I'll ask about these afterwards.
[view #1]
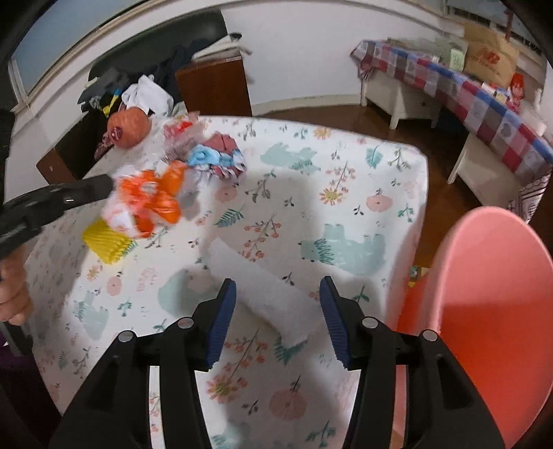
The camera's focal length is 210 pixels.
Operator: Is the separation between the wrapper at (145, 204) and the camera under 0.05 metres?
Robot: No
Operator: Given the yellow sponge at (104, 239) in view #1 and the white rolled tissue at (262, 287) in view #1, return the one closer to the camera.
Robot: The white rolled tissue is the nearer one.
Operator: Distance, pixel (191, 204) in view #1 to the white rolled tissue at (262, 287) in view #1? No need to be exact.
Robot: 0.12 metres or so.
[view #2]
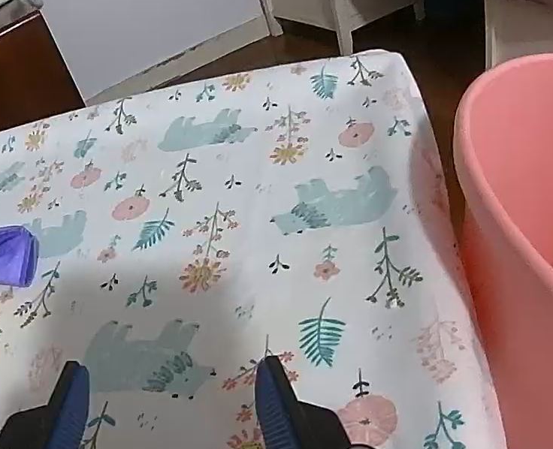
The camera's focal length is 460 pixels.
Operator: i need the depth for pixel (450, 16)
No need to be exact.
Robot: 1.52 metres or so.
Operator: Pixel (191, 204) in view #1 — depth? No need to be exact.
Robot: About 0.20 metres.
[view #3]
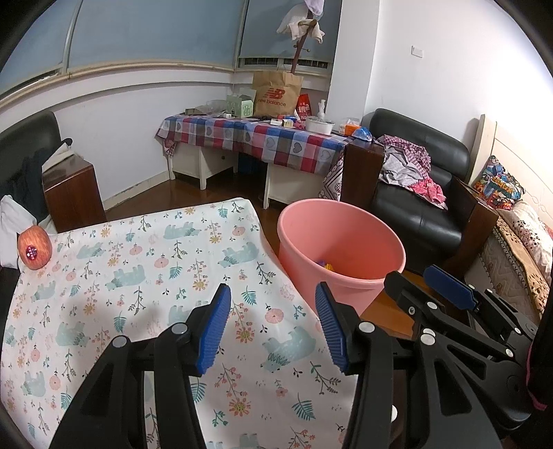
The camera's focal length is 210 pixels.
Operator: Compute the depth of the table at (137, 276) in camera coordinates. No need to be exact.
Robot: Approximately 0.26 metres.
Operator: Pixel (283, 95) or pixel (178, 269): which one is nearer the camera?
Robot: Pixel (178, 269) is closer.
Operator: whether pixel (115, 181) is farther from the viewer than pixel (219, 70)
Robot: No
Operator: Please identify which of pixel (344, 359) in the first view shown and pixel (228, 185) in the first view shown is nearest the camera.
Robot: Pixel (344, 359) in the first view shown.
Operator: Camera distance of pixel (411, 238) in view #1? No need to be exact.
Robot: Pixel (411, 238) in view #1 sits about 0.14 metres away.
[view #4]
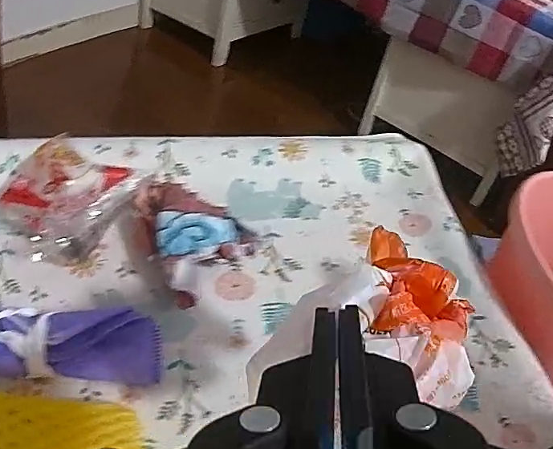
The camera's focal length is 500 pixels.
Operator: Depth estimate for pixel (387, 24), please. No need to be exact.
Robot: 1.06 metres, roughly.
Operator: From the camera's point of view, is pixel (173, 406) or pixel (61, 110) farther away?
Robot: That would be pixel (61, 110).
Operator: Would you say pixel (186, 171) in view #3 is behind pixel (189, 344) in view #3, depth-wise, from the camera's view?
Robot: Yes
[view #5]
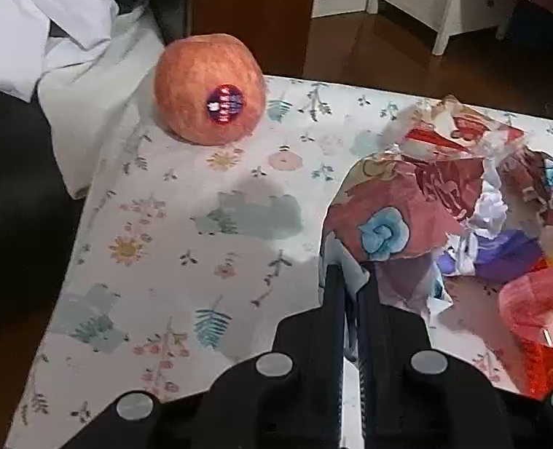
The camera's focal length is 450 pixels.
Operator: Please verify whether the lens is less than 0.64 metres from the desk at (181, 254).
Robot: Yes
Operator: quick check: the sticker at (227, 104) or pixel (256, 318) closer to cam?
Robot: It's pixel (256, 318).
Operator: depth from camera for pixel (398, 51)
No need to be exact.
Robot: Estimated at 1.41 metres.
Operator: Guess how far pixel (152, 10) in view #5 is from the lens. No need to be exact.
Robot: 0.63 metres, roughly.
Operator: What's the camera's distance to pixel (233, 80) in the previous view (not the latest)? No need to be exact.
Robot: 1.44 metres.
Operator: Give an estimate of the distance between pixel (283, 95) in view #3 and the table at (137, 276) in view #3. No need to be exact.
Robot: I get 1.41 metres.
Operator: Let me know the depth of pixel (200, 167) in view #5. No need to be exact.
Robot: 0.31 metres, roughly.
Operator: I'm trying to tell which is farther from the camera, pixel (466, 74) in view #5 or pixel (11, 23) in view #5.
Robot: Pixel (466, 74) in view #5 is further.
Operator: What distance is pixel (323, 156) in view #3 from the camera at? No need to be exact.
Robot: Somewhere near 0.99 metres.
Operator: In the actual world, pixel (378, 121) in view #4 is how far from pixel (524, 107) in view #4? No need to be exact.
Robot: approx 0.47 metres
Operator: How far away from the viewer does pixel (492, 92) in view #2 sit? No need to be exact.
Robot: I'd estimate 0.22 metres.
